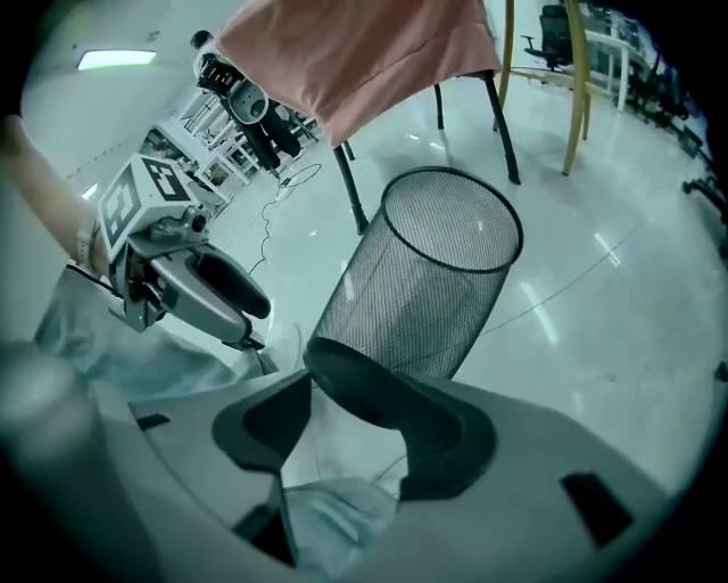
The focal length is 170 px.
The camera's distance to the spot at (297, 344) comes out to 42.3 cm.
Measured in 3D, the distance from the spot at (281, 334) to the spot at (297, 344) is 4.9 cm.
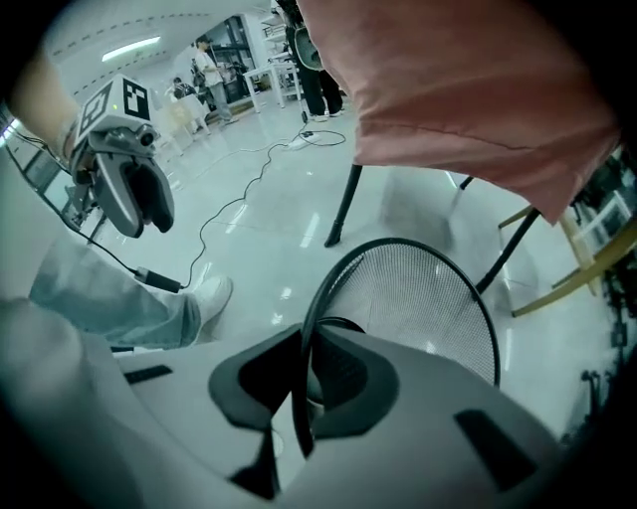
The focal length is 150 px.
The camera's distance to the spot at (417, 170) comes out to 61.4 cm.
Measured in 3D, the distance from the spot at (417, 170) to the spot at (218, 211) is 101.2 cm.
